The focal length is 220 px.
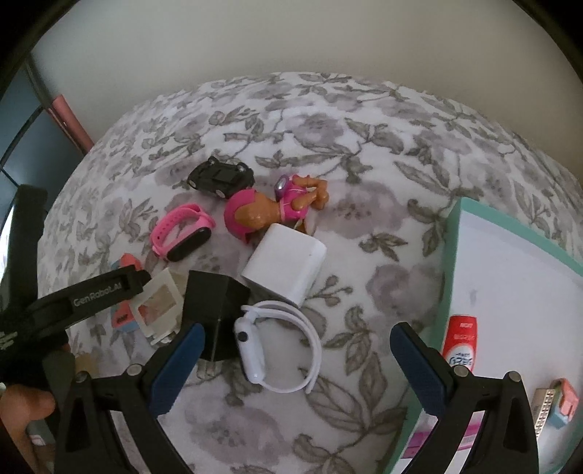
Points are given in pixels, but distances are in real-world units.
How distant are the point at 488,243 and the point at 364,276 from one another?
12.1 cm

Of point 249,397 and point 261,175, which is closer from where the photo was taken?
point 249,397

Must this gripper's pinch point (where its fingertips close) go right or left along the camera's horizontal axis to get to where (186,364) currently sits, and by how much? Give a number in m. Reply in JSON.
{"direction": "left", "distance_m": 0.049}

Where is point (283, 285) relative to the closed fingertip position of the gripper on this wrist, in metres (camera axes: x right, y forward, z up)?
(-0.009, 0.003, 0.019)

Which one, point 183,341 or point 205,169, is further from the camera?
point 205,169

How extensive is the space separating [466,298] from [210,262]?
0.671 ft

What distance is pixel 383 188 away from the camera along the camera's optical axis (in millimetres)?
179

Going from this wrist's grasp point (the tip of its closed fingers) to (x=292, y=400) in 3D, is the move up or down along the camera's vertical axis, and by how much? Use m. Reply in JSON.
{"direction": "down", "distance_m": 0.058}

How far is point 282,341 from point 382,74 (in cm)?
44.0

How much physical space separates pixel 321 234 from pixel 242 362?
0.108 meters

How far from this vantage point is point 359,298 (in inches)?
5.81

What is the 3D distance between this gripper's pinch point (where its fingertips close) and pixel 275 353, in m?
0.034

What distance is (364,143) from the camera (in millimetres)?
205

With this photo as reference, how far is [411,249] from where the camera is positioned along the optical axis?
6.10 inches

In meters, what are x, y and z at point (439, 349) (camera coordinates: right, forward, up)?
(0.081, 0.099, -0.052)

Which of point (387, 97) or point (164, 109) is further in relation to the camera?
point (164, 109)

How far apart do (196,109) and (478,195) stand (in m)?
0.451

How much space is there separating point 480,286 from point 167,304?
0.236m

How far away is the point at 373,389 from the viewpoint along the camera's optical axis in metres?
0.121

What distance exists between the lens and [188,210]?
0.188m

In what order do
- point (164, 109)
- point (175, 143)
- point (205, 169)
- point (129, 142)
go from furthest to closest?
point (164, 109)
point (129, 142)
point (175, 143)
point (205, 169)

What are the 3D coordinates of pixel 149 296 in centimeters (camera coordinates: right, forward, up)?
(-10.9, 14.0, -3.0)

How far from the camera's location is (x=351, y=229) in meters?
0.169

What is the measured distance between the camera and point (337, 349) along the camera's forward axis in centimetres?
13.6

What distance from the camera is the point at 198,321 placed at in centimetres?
11.7

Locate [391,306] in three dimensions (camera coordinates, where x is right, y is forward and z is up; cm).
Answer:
(6.6, 14.1, -3.4)

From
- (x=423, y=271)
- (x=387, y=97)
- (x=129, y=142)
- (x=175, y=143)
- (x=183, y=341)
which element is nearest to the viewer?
(x=183, y=341)
